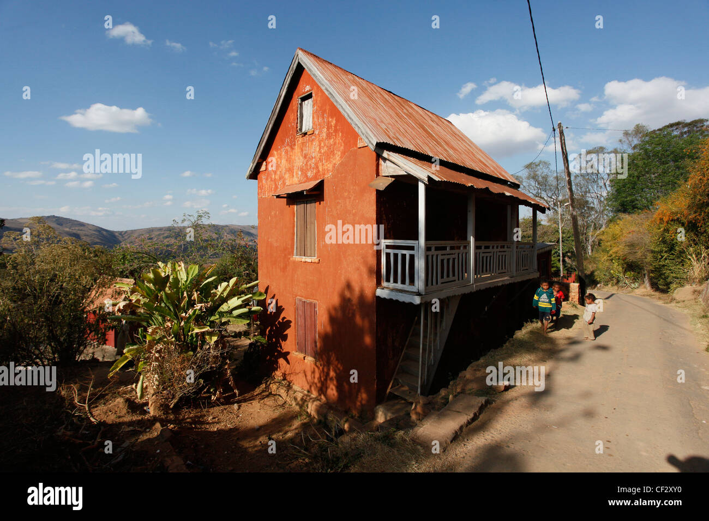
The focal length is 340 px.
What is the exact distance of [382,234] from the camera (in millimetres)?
7156

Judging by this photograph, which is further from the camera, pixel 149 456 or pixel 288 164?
pixel 288 164

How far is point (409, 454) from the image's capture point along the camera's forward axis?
4.77 metres

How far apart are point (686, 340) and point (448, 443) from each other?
32.9 feet

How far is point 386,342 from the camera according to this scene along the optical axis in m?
7.38

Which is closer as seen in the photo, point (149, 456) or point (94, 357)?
point (149, 456)

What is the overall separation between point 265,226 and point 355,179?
4.24 meters

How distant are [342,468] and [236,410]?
4517 millimetres

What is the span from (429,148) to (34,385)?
34.0 ft

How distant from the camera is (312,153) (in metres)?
8.84

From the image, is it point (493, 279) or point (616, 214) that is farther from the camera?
point (616, 214)

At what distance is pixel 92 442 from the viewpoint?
580 cm

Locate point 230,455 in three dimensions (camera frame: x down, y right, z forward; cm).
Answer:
(388, -247, 677)

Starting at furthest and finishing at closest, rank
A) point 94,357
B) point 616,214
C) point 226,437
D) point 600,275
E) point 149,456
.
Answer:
point 616,214 > point 600,275 > point 94,357 > point 226,437 > point 149,456

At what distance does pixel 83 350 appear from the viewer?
8680 mm

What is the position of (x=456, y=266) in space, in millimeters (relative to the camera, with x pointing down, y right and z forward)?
(122, 2173, 7234)

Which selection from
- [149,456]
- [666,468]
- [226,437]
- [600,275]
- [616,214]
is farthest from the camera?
[616,214]

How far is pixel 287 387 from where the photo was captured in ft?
30.9

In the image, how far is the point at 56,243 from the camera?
27.2ft

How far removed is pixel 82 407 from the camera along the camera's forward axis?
6.91 metres

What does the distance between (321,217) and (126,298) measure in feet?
17.9

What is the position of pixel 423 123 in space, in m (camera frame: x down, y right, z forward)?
(-4.24, 2.14, 10.56)
